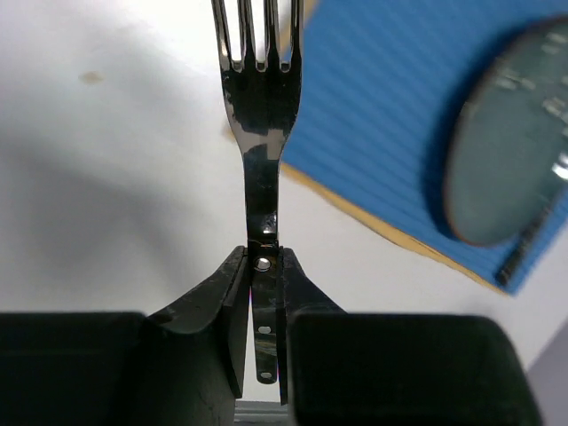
depth reading for the spot at pixel (331,95) (metres): 0.23
depth order the spot at pixel (296,26) vs the spot at pixel (453,35) - farther: spot at pixel (453,35)
deeper object, the spot at pixel (73,265) vs the spot at pixel (235,58): spot at pixel (73,265)
depth difference (the spot at pixel (561,151) farther than the spot at pixel (91,238)) (metres): 0.16
